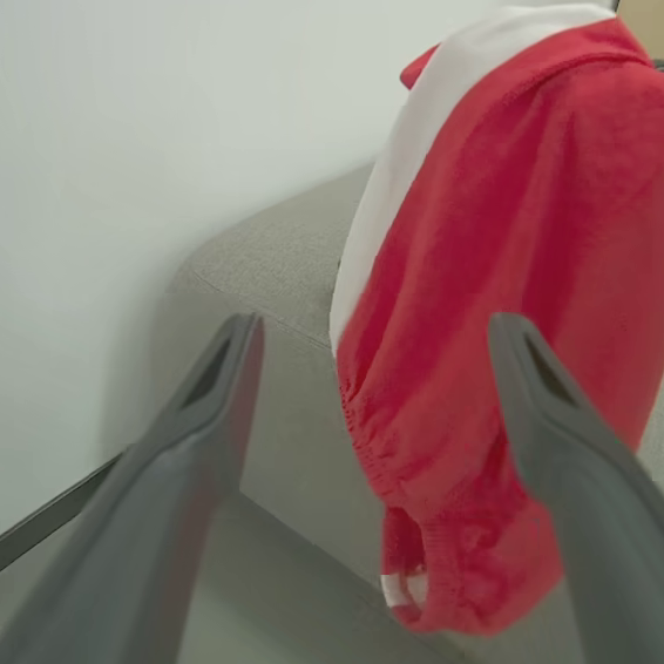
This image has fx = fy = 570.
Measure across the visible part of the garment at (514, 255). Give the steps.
Real span ≈ 25.0 cm
Edges: (435, 629), (568, 5)
Span in the image = √((568 − 435)² + (629 − 5)²) = 638 px
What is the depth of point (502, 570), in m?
0.23
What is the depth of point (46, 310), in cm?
55.3
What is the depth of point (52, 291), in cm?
55.2
